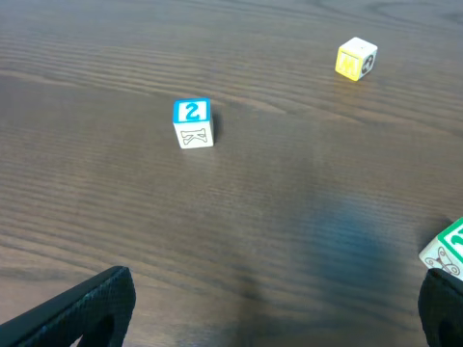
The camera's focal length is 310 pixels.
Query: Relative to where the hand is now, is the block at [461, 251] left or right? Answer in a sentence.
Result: With respect to the fingers, the block at [461, 251] is located on the right.
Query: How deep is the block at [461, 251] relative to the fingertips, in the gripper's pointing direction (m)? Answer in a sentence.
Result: The along-axis distance from the fingertips to the block at [461, 251] works out to 0.080m.
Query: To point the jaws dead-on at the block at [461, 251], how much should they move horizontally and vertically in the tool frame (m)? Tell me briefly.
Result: Shift 0.115m to the right and 0.054m down.
